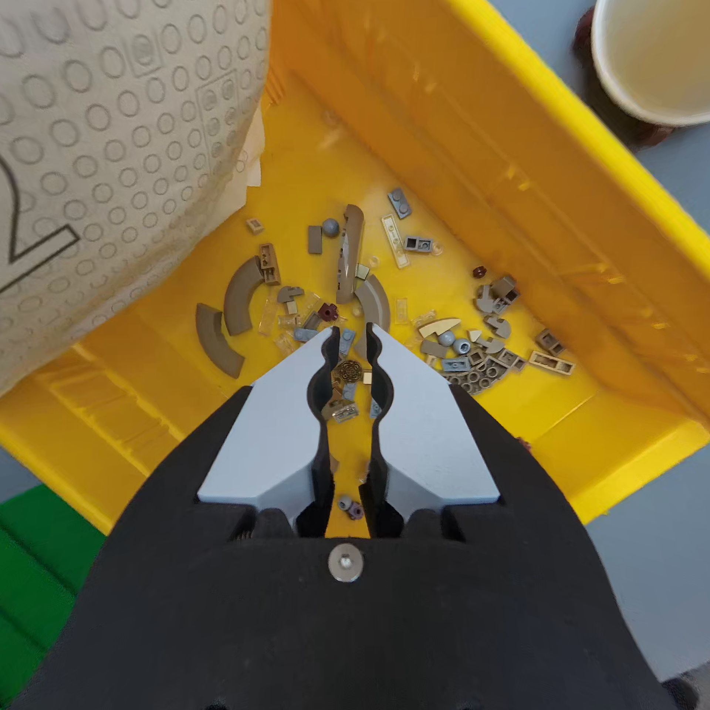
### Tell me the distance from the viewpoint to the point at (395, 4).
Roughly 3.5 in from the viewpoint.

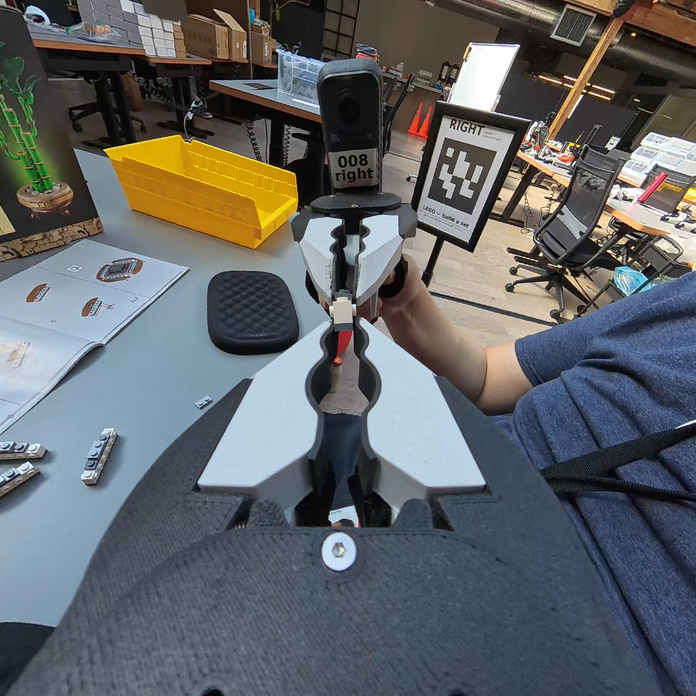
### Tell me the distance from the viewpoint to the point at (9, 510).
Roughly 9.2 in from the viewpoint.

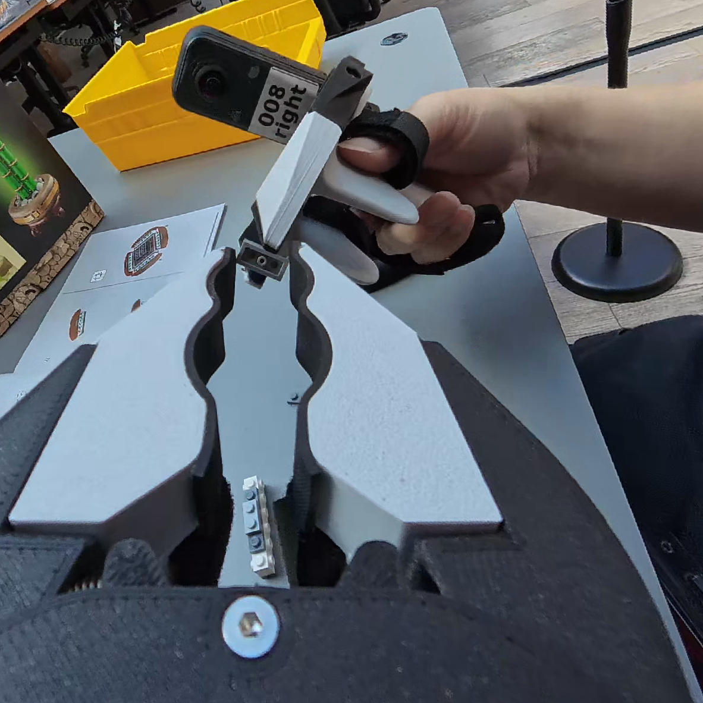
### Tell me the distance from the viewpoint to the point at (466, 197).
Roughly 10.1 in from the viewpoint.

